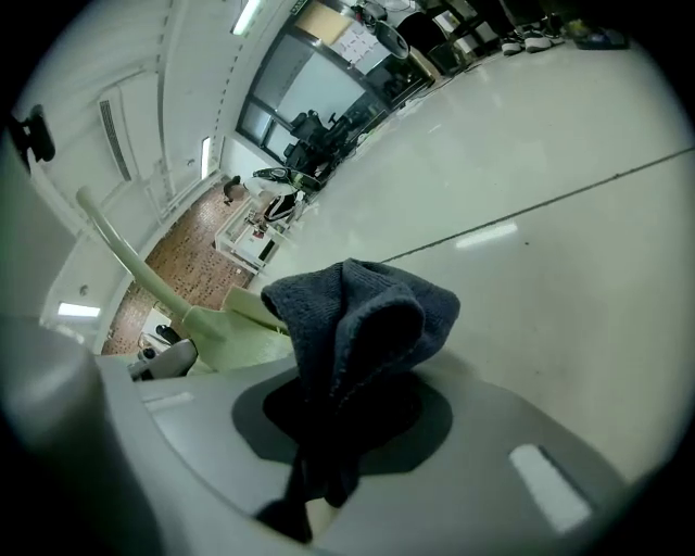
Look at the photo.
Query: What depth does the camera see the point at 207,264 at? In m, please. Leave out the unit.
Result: 3.13
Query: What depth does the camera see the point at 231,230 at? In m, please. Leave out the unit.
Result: 1.88
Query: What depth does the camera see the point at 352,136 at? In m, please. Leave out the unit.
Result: 2.61
